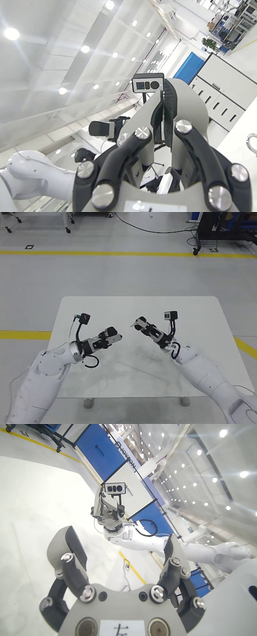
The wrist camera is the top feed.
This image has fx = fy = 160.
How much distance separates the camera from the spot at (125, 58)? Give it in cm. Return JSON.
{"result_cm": 648}
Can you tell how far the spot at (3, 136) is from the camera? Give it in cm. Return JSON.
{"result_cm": 480}
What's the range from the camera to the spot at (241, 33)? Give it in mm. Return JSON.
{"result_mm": 5388}
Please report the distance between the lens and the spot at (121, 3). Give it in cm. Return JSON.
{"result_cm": 465}
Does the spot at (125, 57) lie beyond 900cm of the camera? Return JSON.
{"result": false}
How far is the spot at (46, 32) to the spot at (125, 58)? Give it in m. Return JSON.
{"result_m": 3.31}
